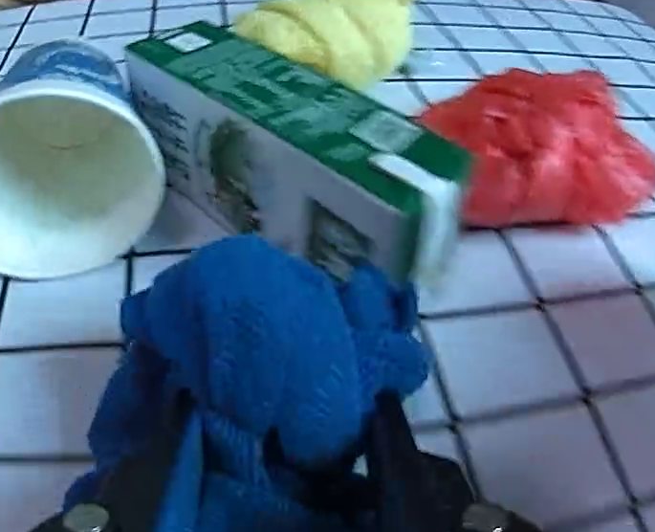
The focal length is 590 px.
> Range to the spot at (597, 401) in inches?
6.6 inches
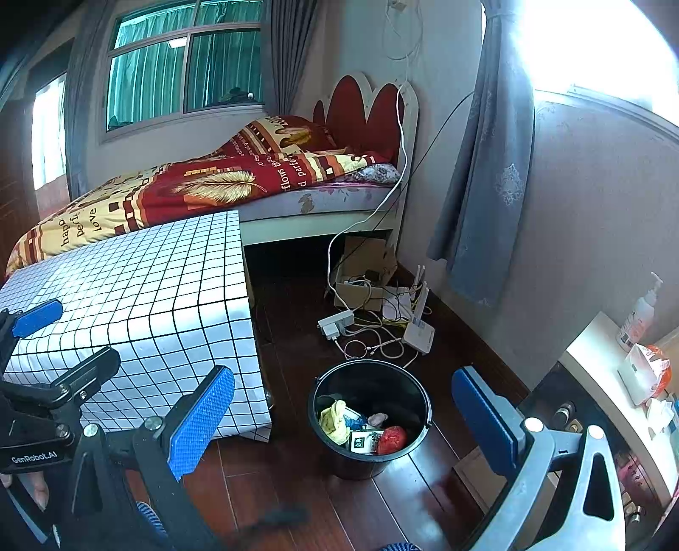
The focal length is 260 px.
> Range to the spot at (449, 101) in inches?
29.1 inches
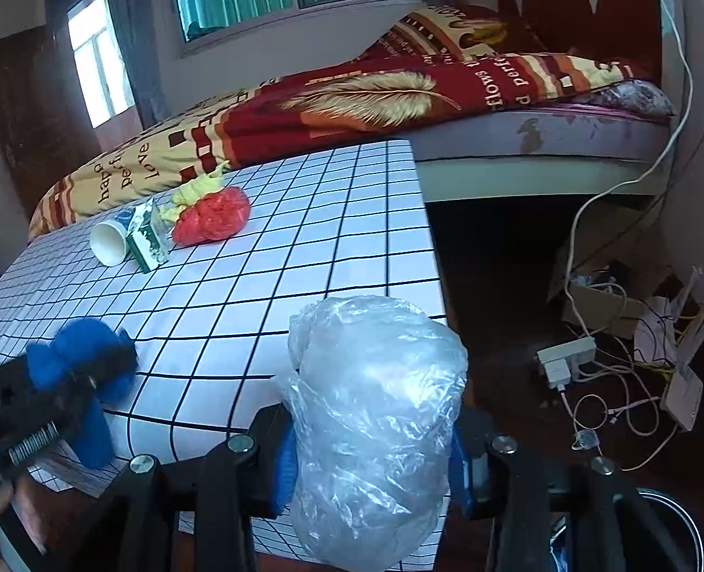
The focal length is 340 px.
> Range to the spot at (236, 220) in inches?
14.2 inches
